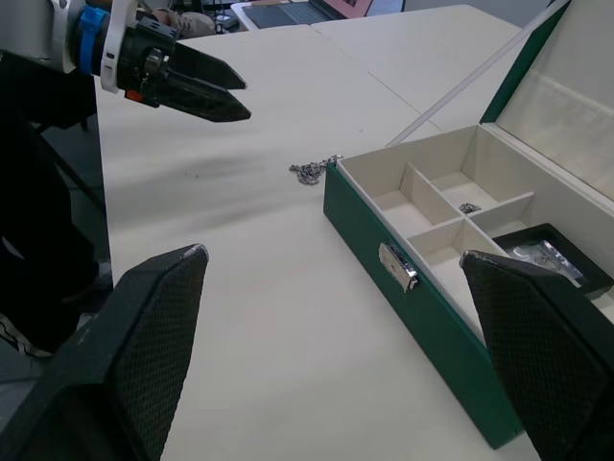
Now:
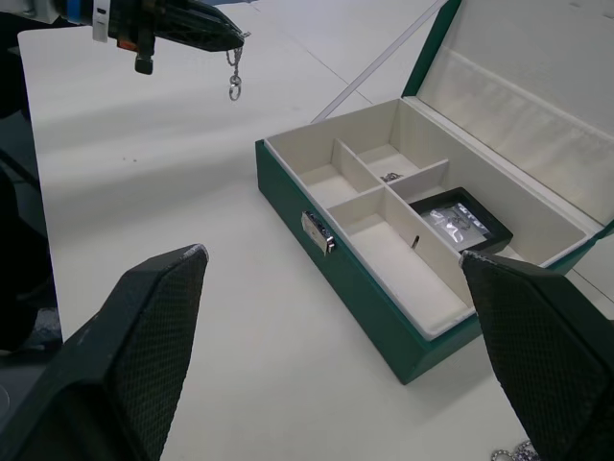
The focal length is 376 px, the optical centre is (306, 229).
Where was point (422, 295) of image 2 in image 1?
hidden
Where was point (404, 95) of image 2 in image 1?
[482, 121]
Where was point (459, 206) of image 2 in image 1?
[545, 244]
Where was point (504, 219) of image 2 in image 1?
[601, 262]
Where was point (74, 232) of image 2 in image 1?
[135, 246]
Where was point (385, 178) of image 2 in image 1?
[461, 208]
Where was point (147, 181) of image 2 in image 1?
[209, 198]
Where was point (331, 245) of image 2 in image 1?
[414, 281]
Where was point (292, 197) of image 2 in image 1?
[365, 224]
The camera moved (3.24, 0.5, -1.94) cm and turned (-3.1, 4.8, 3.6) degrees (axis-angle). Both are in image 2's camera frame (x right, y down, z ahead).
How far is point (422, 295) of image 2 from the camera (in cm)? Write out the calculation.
Match in image 1: hidden, so can't triangulate
Estimated depth ≈ 29.3 cm
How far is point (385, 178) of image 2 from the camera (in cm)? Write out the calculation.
Match in image 1: (461, 208)
Lens distortion: small
Corrected for the turn = (461, 208) rotated by (3.1, -4.8, -3.6) degrees = (424, 180)
Disparity in x = 424 − 385 = 39 px
Pixels from centre = 424 − 306 = 118 px
Depth = (focal length × move right − pixels from centre × move ahead) ÷ disparity = (376 × 3.24 − 118 × (-1.94)) ÷ 39 = (1218.24 − (-228.92)) ÷ 39 = 1447.16 ÷ 39 = 37.1 cm
